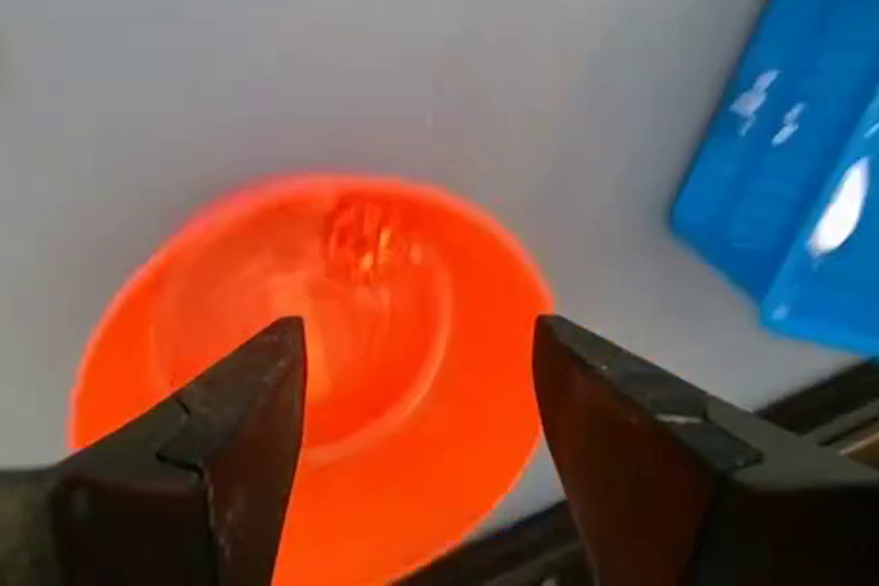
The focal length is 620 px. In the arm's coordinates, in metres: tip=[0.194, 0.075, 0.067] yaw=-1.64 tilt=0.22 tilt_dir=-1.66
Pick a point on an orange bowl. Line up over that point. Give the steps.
Orange bowl: pixel (366, 253)
Going straight down, the gripper lands at: (346, 223)
Offset right in the image ≈ 0.007 m
Offset up in the image ≈ -0.010 m
Image right, in the arm's axes = (cos(yaw), sin(yaw)) = (cos(-1.64), sin(-1.64)) = (-0.069, -0.998)
Image up, in the arm's axes = (-sin(yaw), cos(yaw)) = (0.998, -0.069)
Move = offset right × image right + offset up × image up = 0.007 × (-0.069, -0.998) + (-0.010) × (0.998, -0.069) = (-0.010, -0.006) m
Target = tip + move = (0.194, 0.075) + (-0.010, -0.006) = (0.184, 0.069) m
Distance to move = √((-0.010)² + (-0.006)²) = 0.012 m
Lined up to begin with (within 0.02 m)? 0.012 < 0.02, so yes
